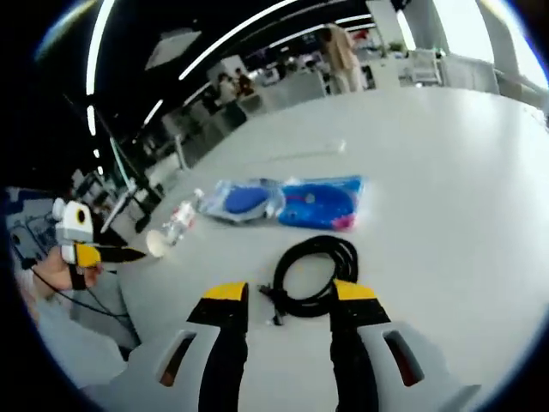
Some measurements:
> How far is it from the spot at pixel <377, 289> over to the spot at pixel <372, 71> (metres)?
Around 3.13 m
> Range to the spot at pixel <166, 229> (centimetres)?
Around 36 cm
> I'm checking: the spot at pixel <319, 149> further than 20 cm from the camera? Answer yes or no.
Yes
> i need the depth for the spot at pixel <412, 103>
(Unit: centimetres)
Around 45 cm
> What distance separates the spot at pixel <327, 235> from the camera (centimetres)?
Around 23 cm
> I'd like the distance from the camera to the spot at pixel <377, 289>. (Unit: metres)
Around 0.16 m
